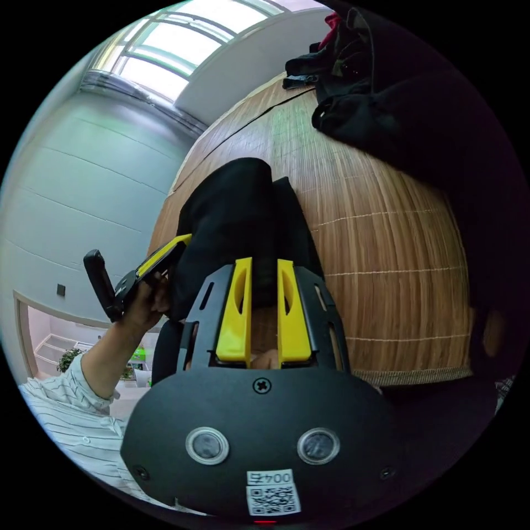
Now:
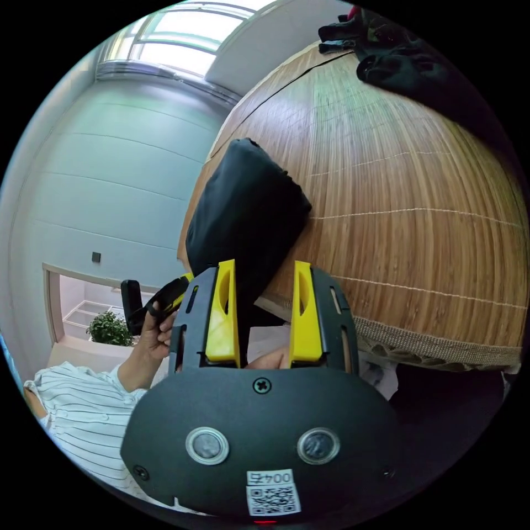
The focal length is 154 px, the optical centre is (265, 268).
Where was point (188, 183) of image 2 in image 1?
[151, 215]
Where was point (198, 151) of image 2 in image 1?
[162, 182]
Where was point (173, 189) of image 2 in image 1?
[136, 221]
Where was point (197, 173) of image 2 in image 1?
[160, 205]
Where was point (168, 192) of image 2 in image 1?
[131, 224]
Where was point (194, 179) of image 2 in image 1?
[156, 210]
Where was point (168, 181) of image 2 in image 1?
[131, 212]
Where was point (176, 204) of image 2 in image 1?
[139, 237]
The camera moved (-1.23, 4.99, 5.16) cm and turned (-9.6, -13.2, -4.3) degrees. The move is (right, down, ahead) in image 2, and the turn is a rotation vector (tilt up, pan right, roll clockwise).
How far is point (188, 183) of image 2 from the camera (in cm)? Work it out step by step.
In image 1: (151, 215)
Lens distortion: too large to triangulate
Estimated depth ≈ 178.3 cm
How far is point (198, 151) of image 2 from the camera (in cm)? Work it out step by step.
In image 1: (162, 182)
Lens distortion: too large to triangulate
Estimated depth ≈ 175.5 cm
